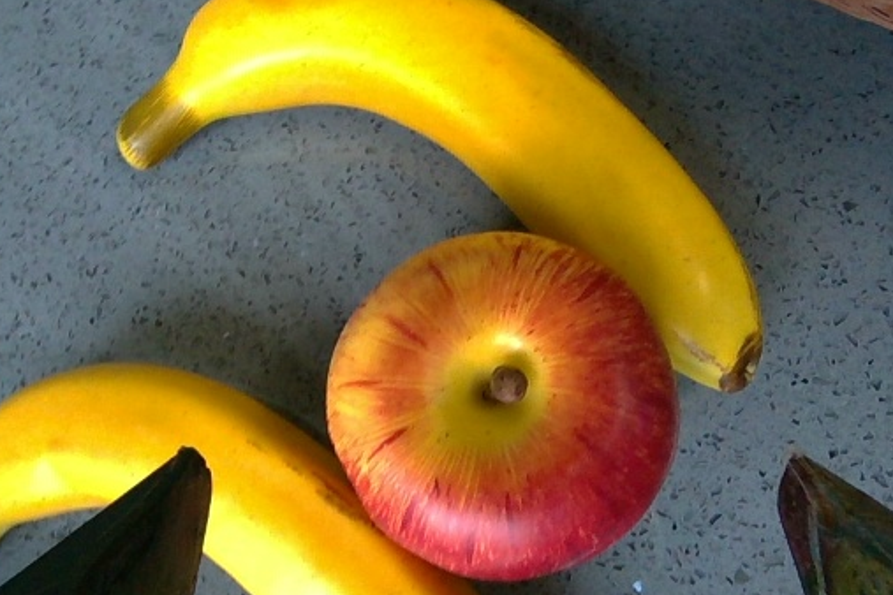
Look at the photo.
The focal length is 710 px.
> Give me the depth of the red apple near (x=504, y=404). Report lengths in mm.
136 millimeters
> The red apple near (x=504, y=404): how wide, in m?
0.067 meters
